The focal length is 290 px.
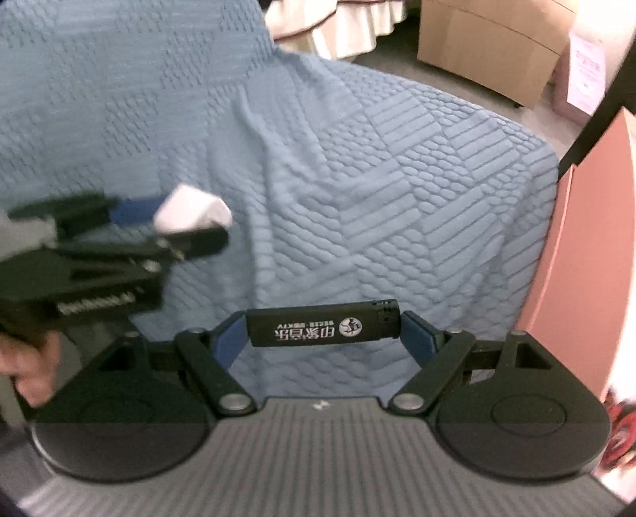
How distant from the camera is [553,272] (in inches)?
6.78

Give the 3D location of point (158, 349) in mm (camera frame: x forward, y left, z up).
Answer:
(77, 51, -33)

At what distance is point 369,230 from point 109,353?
0.651ft

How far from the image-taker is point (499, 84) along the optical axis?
0.697 metres

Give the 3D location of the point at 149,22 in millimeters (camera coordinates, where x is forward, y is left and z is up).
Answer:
(181, 163, 208)

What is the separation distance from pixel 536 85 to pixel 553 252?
0.775 m

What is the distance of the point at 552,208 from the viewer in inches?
8.49

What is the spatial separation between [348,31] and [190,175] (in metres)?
0.499

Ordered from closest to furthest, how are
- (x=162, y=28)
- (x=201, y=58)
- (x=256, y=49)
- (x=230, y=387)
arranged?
(x=230, y=387) → (x=162, y=28) → (x=201, y=58) → (x=256, y=49)

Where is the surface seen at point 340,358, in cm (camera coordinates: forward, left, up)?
(19.8, -1.2, -8.1)

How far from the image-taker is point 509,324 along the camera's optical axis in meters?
0.188

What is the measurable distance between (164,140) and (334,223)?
200mm

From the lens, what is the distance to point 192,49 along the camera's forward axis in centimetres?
23.7

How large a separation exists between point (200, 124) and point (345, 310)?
27.0 cm

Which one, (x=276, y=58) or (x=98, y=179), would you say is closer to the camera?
(x=98, y=179)

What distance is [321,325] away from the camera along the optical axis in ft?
0.403

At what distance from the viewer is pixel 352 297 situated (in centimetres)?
21.5

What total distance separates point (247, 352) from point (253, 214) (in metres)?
0.115

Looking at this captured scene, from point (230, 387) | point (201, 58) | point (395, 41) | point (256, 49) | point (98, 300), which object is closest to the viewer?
point (230, 387)

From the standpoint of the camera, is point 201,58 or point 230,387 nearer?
point 230,387

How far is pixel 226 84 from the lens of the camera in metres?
0.293

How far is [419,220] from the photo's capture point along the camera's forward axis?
231 mm
